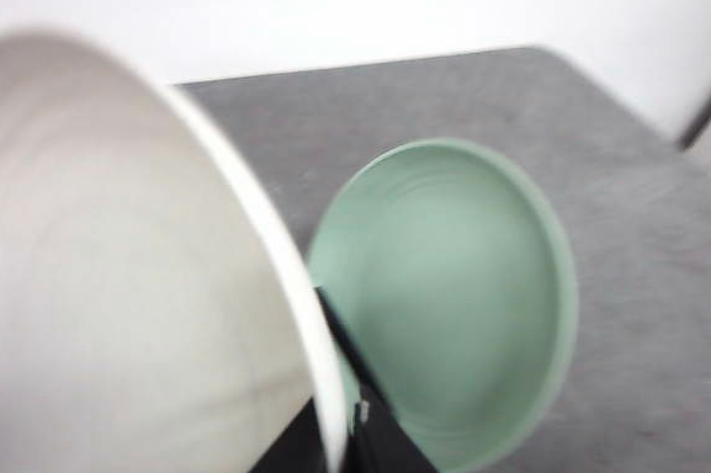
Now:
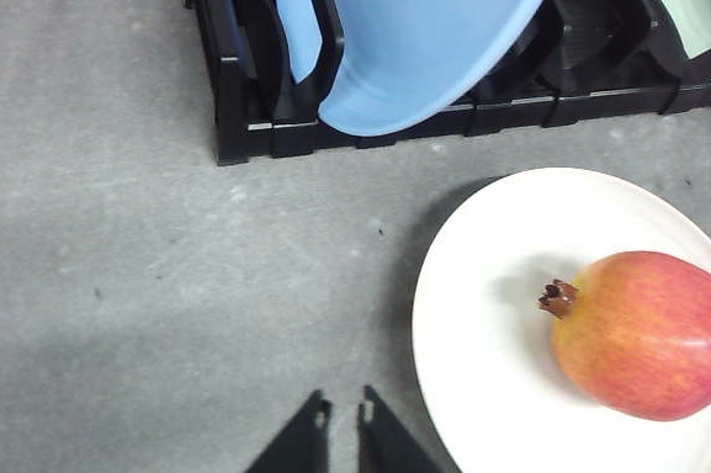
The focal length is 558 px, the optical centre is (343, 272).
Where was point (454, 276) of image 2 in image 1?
out of view
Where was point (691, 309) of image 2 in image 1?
out of view
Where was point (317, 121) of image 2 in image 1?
out of view
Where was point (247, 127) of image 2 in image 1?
out of view
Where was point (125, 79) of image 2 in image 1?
out of view
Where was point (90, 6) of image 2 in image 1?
out of view
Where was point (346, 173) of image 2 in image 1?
out of view
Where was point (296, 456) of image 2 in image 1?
on the gripper
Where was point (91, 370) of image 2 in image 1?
out of view
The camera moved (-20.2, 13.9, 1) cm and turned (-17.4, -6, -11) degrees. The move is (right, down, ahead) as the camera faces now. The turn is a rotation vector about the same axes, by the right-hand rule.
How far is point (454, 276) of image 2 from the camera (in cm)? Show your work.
Match in image 1: out of view, so can't triangulate
Estimated depth ≈ 29.7 cm
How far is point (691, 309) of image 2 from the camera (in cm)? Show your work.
Match in image 1: out of view, so can't triangulate
Estimated depth ≈ 23.0 cm
